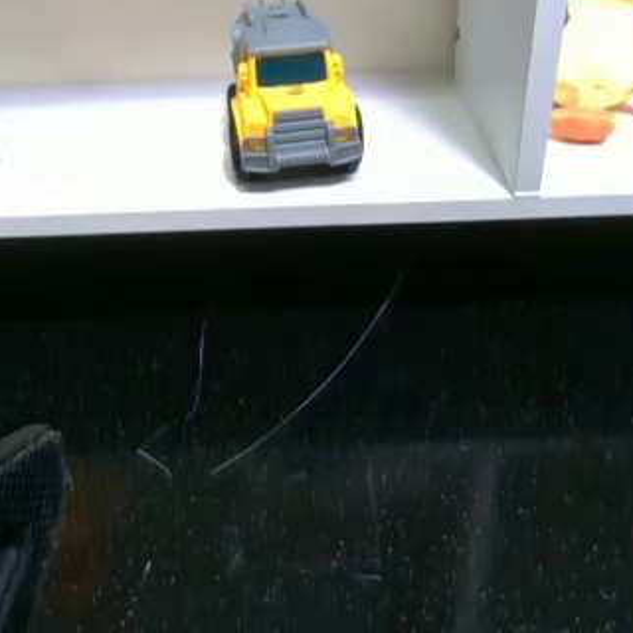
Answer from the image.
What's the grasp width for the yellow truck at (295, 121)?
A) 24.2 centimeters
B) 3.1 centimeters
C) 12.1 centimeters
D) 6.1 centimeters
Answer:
D
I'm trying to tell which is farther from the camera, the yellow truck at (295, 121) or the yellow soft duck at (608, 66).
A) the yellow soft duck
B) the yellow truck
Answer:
A
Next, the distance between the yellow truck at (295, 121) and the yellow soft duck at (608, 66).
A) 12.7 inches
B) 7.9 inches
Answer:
B
